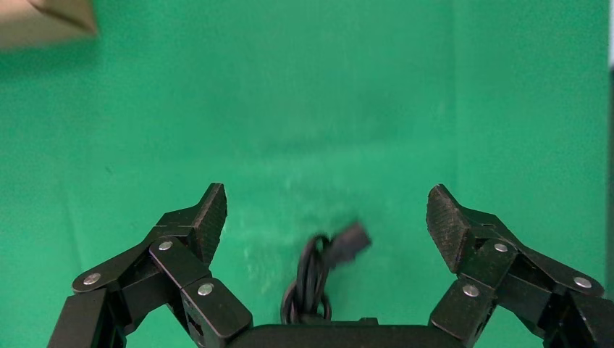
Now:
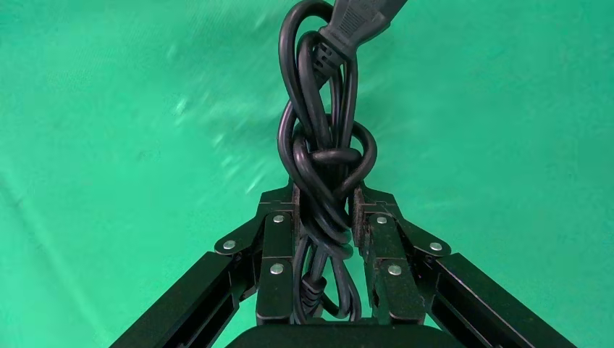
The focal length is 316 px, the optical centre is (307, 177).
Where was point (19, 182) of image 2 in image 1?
[93, 255]
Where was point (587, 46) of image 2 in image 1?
[511, 225]
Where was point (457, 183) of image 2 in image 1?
[422, 306]
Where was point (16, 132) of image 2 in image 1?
[104, 220]
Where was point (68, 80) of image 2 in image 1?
[153, 192]
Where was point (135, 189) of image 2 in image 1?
hidden
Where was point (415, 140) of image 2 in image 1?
[392, 270]
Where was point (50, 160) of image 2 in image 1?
[121, 243]
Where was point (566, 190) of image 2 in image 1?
[504, 323]
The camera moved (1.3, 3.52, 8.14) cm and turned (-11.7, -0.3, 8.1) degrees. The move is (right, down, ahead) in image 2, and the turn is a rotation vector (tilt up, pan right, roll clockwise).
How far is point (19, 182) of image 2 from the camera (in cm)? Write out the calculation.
In image 1: (93, 255)
Lens distortion: small
Without the rotation = (93, 255) rotated by (11.7, 0.3, -8.1) degrees = (111, 217)
Parallax in x = 111 - 19 = 92 px
Pixels from centre = 111 - 307 = -196 px
Depth = (focal length · move right - pixels from centre · move ahead) / parallax = (316 · 1.3 - (-196) · 8.14) / 92 = (410.8 - (-1595.44)) / 92 = 2006.24 / 92 = 21.8 cm
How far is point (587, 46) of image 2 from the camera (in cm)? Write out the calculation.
In image 1: (511, 225)
Lens distortion: small
Without the rotation = (511, 225) rotated by (11.7, 0.3, -8.1) degrees = (513, 131)
Parallax in y = 131 - 46 = 85 px
Pixels from centre = 131 - 177 = -46 px
Depth = (focal length · move down - pixels from centre · move ahead) / parallax = (316 · 3.52 - (-46) · 8.14) / 85 = (1112.32 - (-374.44)) / 85 = 1486.76 / 85 = 17.5 cm
